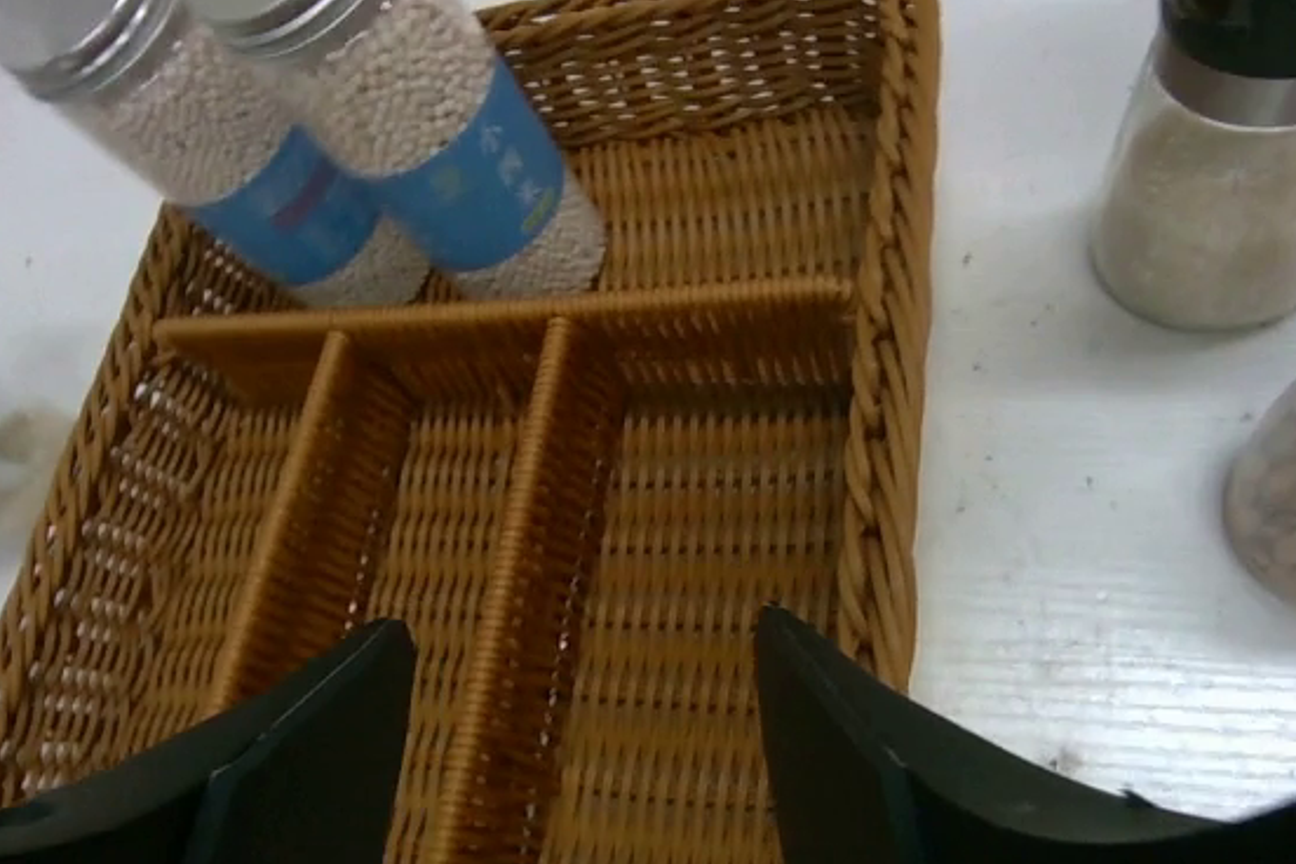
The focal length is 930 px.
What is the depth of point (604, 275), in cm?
33.8
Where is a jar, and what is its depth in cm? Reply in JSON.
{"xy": [360, 31], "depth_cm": 22.6}
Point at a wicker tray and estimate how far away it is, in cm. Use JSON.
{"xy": [574, 484], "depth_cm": 28.2}
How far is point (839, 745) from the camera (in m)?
0.092
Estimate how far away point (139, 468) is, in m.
0.345
